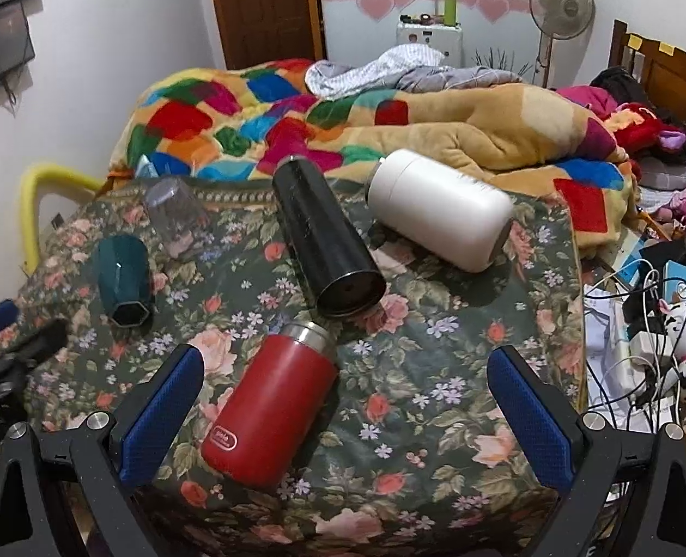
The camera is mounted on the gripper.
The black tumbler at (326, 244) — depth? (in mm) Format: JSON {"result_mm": 272}
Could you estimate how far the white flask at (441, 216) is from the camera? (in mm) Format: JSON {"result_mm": 276}
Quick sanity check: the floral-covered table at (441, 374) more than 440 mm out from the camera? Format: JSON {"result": false}
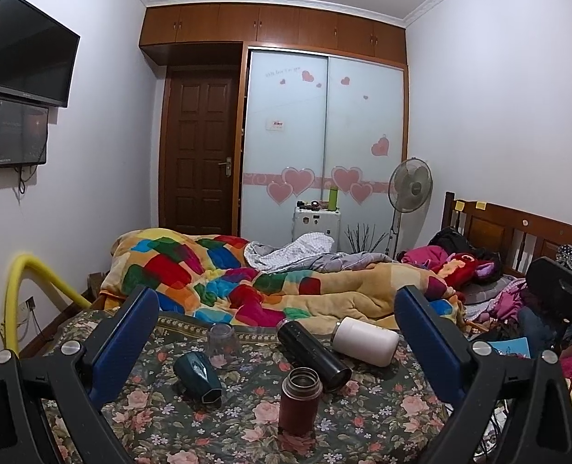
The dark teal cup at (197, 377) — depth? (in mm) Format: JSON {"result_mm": 416}
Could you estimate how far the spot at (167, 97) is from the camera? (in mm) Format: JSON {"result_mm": 2559}
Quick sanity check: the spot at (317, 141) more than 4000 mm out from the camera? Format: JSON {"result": false}
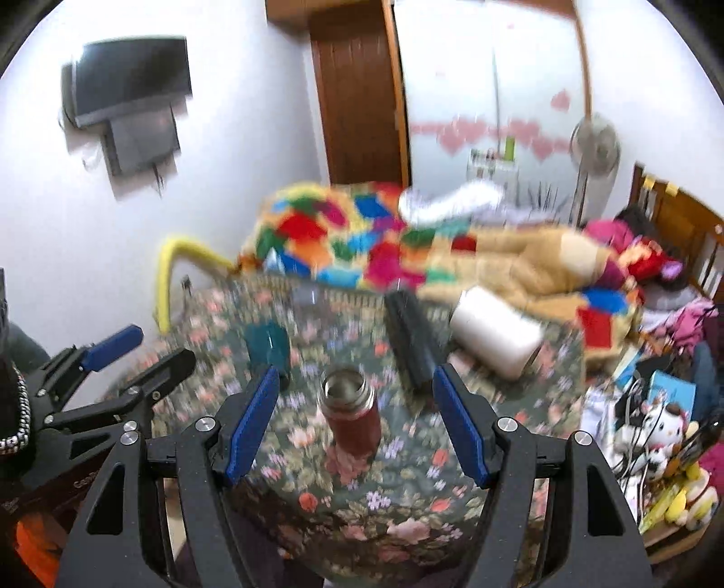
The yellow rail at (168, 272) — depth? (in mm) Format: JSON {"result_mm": 1149}
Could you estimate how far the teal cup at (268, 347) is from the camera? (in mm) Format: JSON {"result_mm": 392}
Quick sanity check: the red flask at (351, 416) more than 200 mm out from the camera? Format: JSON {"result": true}
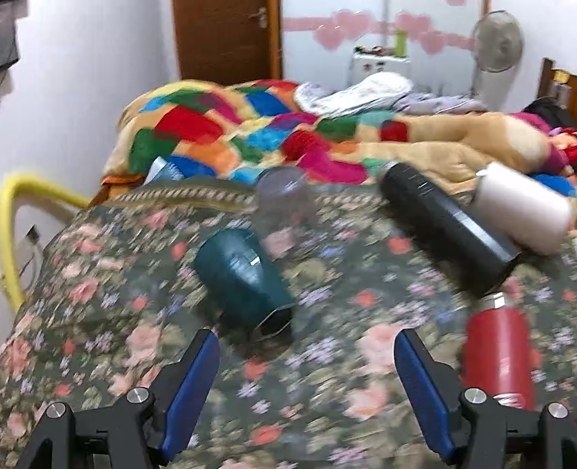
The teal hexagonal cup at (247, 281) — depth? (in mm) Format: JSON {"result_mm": 236}
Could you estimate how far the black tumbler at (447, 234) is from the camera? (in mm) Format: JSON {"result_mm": 280}
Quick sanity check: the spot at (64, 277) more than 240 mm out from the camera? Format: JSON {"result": true}
